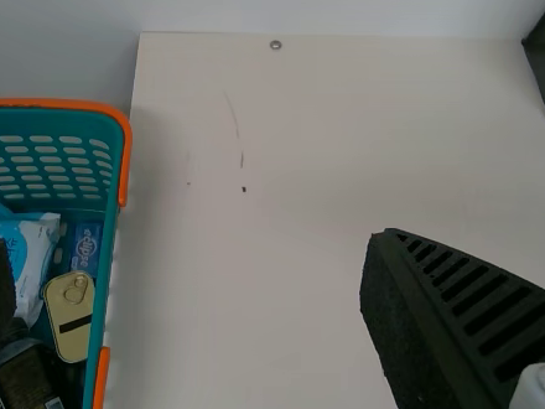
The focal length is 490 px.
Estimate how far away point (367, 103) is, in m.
0.56
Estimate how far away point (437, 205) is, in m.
0.50
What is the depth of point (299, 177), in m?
0.51
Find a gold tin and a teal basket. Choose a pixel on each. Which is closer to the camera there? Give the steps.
Gold tin: at (71, 315), depth ≈ 53.3 cm
Teal basket: at (102, 284), depth ≈ 40.0 cm
Depths: 40.0 < 53.3
Answer: teal basket
